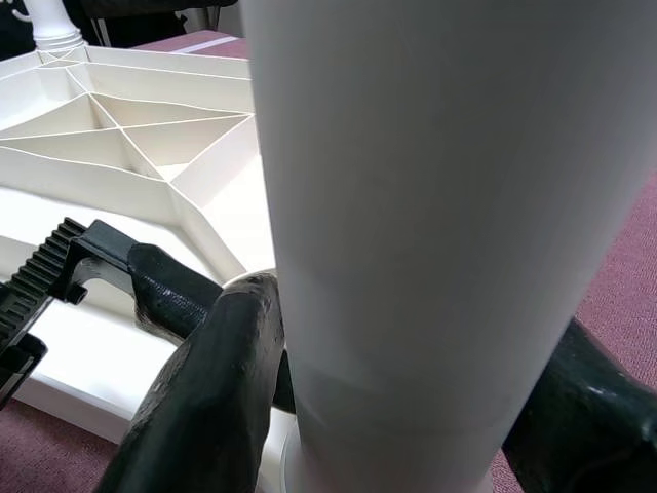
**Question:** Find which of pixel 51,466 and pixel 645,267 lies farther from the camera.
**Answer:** pixel 645,267

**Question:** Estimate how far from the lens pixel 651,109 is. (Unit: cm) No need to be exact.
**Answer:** 4 cm

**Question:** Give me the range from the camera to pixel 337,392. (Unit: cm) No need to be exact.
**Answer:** 6 cm

